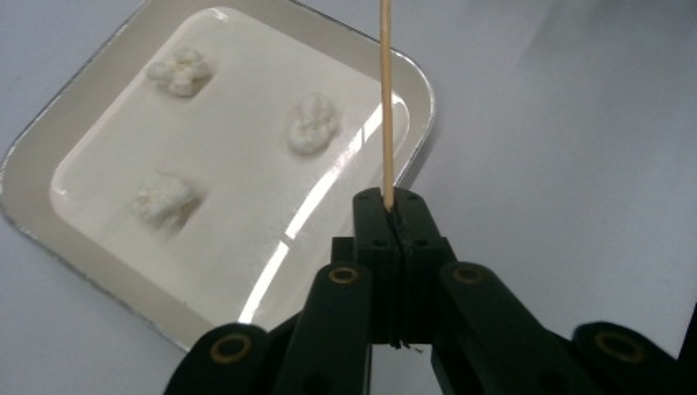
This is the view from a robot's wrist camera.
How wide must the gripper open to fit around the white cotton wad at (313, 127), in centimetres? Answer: 1.9 centimetres
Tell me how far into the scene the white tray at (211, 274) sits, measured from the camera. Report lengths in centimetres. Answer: 15.4 centimetres
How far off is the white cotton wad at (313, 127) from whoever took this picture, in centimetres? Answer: 16.0 centimetres
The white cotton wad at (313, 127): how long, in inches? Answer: 1.1 inches
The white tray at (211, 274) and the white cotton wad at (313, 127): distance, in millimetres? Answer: 78 millimetres
